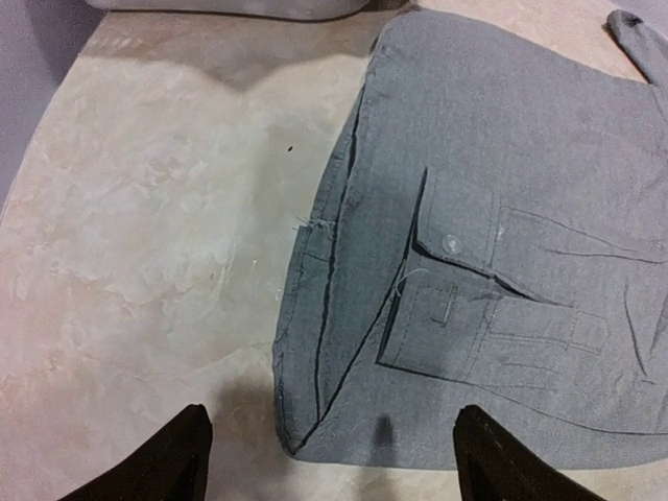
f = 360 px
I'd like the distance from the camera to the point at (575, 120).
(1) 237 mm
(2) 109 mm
1
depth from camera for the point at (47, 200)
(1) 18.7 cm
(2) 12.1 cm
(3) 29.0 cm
1
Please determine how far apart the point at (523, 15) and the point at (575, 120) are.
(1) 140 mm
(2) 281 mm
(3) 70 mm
1
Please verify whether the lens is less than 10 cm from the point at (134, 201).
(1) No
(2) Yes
1
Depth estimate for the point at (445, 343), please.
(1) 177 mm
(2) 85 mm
1
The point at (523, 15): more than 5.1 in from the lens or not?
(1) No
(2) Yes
2
